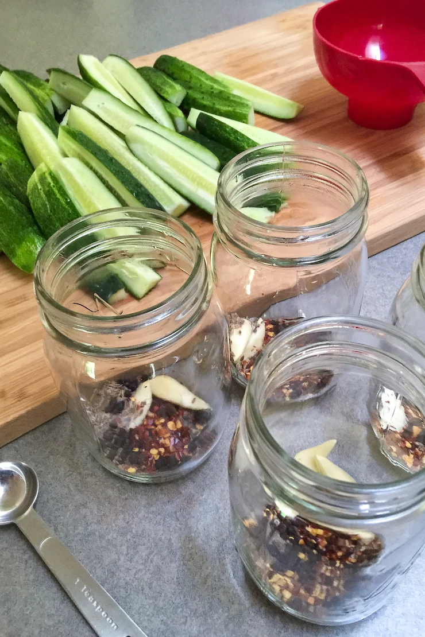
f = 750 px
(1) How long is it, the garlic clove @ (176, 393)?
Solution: About 3.1 cm.
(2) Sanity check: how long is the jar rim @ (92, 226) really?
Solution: About 7.3 cm.
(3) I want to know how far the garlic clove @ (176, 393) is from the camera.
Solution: About 35.0 cm.
